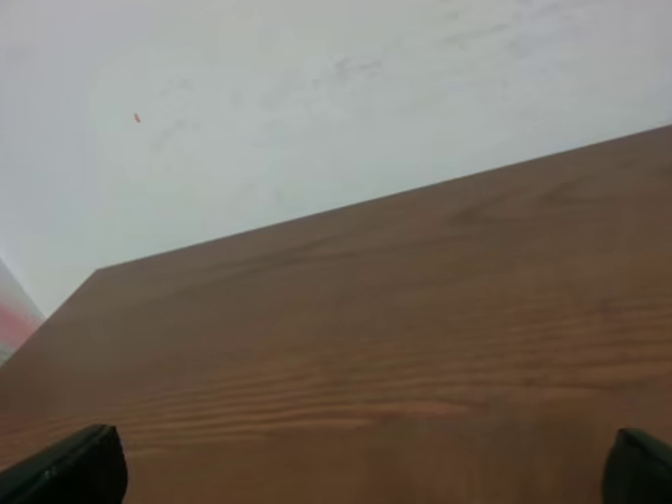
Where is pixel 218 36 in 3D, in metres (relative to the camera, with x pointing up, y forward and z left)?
(0.233, 0.579, 0.126)

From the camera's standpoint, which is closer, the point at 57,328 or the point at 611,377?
the point at 611,377

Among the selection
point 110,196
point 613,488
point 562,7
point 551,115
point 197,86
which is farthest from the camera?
point 110,196

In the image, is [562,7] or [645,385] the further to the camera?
[562,7]

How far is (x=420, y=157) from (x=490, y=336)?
0.994 feet

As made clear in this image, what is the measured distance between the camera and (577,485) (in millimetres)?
242

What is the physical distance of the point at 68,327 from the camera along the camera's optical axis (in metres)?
0.610

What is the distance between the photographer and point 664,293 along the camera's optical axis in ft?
1.088

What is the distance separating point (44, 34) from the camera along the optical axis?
2.011ft

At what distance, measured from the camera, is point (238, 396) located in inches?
15.48

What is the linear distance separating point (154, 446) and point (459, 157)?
430mm

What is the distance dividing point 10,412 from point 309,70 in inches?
17.65

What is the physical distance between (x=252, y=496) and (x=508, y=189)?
15.02 inches

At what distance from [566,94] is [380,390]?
0.391 metres

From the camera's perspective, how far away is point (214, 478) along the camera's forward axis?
1.078ft

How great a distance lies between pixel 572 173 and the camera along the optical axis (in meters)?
0.516

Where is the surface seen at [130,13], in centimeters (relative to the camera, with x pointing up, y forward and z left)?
(25.9, 58.5, 22.3)

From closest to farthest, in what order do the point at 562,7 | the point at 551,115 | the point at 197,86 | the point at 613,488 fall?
the point at 613,488 → the point at 562,7 → the point at 551,115 → the point at 197,86

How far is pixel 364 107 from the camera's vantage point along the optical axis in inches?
23.23

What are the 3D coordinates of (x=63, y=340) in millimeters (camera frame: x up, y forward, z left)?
(-97, 584, 299)

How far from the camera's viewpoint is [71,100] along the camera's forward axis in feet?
2.120

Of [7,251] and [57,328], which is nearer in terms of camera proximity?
[57,328]

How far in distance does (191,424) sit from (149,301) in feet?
0.813
